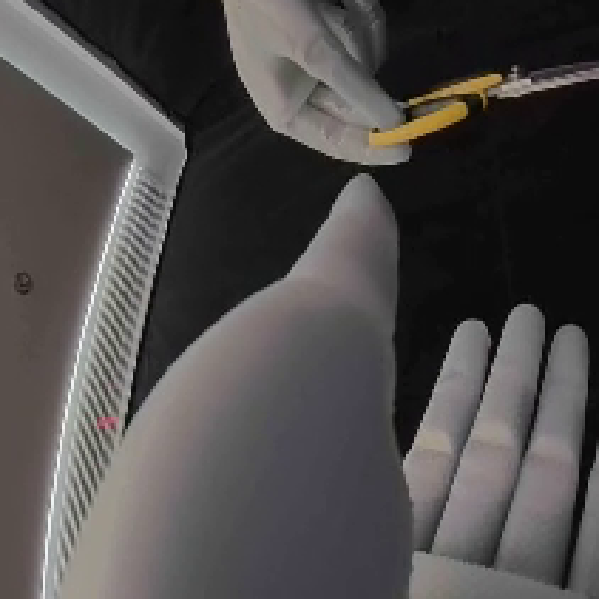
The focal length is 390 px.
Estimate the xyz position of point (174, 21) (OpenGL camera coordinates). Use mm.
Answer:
(-460, 812, -1256)

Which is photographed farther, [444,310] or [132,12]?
[132,12]

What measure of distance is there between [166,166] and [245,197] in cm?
63.1

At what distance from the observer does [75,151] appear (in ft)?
4.355

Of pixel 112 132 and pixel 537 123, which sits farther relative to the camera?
pixel 112 132

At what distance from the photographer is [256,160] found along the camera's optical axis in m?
1.222

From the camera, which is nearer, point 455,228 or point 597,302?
point 597,302

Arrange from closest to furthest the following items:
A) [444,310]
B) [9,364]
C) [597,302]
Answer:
[597,302]
[444,310]
[9,364]

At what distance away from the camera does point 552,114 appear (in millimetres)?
578

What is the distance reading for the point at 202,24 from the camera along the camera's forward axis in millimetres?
1264

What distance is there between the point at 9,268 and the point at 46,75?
23.60 inches

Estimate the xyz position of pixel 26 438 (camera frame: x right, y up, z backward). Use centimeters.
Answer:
(-90.9, -33.4, -106.4)

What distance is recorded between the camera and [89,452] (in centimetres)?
120.1

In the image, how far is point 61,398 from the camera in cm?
117.3

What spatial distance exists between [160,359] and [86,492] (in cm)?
46.4

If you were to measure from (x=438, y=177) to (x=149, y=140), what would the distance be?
1297 millimetres

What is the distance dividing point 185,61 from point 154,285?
2.342 ft

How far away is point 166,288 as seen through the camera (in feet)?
4.634

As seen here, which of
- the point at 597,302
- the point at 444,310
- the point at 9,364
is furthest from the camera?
the point at 9,364

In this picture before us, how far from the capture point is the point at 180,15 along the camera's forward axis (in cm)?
123.6

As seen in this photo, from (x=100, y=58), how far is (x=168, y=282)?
2.602 ft

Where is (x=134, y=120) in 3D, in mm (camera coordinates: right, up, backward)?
(-694, 611, -1509)

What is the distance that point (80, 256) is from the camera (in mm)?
1305
